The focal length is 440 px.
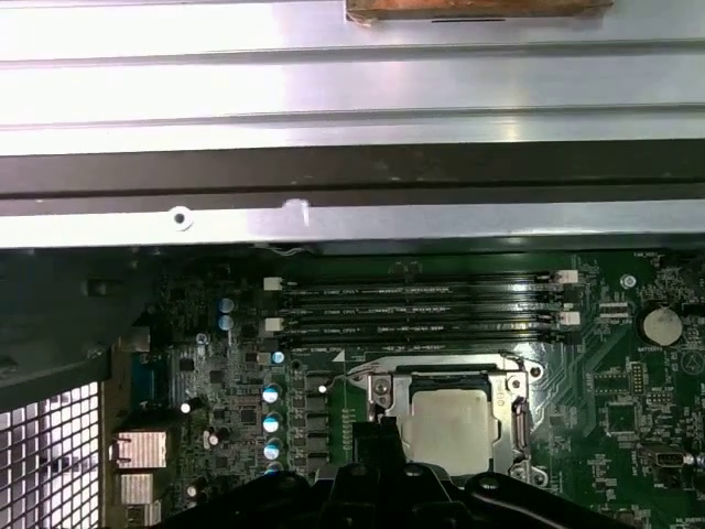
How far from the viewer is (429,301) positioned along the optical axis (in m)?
0.23

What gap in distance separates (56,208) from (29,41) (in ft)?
0.84

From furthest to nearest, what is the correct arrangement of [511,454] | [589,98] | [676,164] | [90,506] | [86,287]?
[589,98] > [511,454] > [90,506] > [86,287] > [676,164]

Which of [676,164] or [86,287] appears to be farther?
[86,287]

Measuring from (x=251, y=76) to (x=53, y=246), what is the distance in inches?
8.21

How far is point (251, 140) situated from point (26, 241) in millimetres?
192

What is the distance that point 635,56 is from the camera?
261 millimetres

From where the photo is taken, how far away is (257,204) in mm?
86

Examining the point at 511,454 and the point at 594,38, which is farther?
the point at 594,38

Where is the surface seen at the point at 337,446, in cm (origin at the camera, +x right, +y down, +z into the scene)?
(-0.7, 9.3, 22.8)

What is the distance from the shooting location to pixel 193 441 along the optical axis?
0.23 meters

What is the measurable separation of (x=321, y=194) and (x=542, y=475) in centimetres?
21.6

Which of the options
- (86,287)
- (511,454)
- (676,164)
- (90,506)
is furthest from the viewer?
(511,454)

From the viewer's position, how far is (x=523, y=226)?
0.277ft

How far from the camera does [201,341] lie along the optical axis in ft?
0.76

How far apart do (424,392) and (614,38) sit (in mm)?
239

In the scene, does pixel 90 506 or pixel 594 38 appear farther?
pixel 594 38

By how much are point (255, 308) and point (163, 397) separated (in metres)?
0.07

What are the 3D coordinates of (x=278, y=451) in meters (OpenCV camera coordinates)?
(-0.037, 0.093, 0.222)

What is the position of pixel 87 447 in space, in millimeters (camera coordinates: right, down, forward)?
(-113, 77, 186)

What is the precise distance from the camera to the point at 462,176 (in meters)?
0.08

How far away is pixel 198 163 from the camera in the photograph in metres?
0.09

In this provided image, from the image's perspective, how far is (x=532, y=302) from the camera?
229mm
